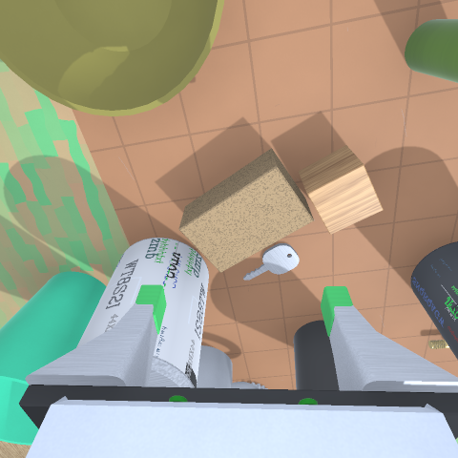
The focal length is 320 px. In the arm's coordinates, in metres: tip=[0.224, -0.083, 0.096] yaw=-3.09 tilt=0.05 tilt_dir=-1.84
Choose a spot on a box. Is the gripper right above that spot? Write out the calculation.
Box: pixel (245, 213)
Spot straight below the gripper: (241, 204)
Offset right in the picture: about 0.003 m
Offset up in the picture: about -0.005 m
Picture right, in the arm's axes = (cos(yaw), sin(yaw)) = (cos(-3.09), sin(-3.09)) = (-0.999, -0.052)
Picture up, in the arm's axes = (-sin(yaw), cos(yaw)) = (0.052, -0.999)
Move = offset right * picture right + offset up * picture up = 0.003 * (-0.999, -0.052) + (-0.005) * (0.052, -0.999) = (-0.003, 0.005) m
Target = tip + move = (0.224, -0.083) + (-0.003, 0.005) = (0.221, -0.078) m
Distance to move = sqrt((-0.003)^2 + 0.005^2) = 0.006 m
Lined up (within 0.02 m)? 0.006 < 0.02, so yes
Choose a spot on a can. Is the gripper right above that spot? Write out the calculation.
Can: pixel (180, 311)
Spot straight below the gripper: (241, 204)
Offset right in the picture: about -0.038 m
Offset up in the picture: about -0.054 m
Picture right, in the arm's axes = (cos(yaw), sin(yaw)) = (cos(-3.09), sin(-3.09)) = (-0.999, -0.052)
Picture up, in the arm's axes = (-sin(yaw), cos(yaw)) = (0.052, -0.999)
Move = offset right * picture right + offset up * picture up = -0.038 * (-0.999, -0.052) + (-0.054) * (0.052, -0.999) = (0.035, 0.056) m
Target = tip + move = (0.224, -0.083) + (0.035, 0.056) = (0.259, -0.027) m
Distance to move = sqrt(0.035^2 + 0.056^2) = 0.066 m
Lined up (within 0.02 m)? 0.066 >= 0.02, so no
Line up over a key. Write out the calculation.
Key: pixel (276, 260)
Spot straight below the gripper: (241, 204)
Offset right in the picture: about 0.029 m
Offset up in the picture: about -0.068 m
Picture right, in the arm's axes = (cos(yaw), sin(yaw)) = (cos(-3.09), sin(-3.09)) = (-0.999, -0.052)
Picture up, in the arm's axes = (-sin(yaw), cos(yaw)) = (0.052, -0.999)
Move = offset right * picture right + offset up * picture up = 0.029 * (-0.999, -0.052) + (-0.068) * (0.052, -0.999) = (-0.033, 0.066) m
Target = tip + move = (0.224, -0.083) + (-0.033, 0.066) = (0.191, -0.017) m
Distance to move = sqrt((-0.033)^2 + 0.066^2) = 0.074 m
Lined up already (within 0.02 m)? 0.074 >= 0.02, so no
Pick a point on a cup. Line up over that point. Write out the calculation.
Cup: pixel (20, 356)
Spot straight below the gripper: (241, 204)
Offset right in the picture: about -0.134 m
Offset up in the picture: about -0.071 m
Picture right, in the arm's axes = (cos(yaw), sin(yaw)) = (cos(-3.09), sin(-3.09)) = (-0.999, -0.052)
Picture up, in the arm's axes = (-sin(yaw), cos(yaw)) = (0.052, -0.999)
Move = offset right * picture right + offset up * picture up = -0.134 * (-0.999, -0.052) + (-0.071) * (0.052, -0.999) = (0.130, 0.078) m
Target = tip + move = (0.224, -0.083) + (0.130, 0.078) = (0.354, -0.005) m
Distance to move = sqrt(0.130^2 + 0.078^2) = 0.152 m
Lined up already (within 0.02 m)? 0.152 >= 0.02, so no
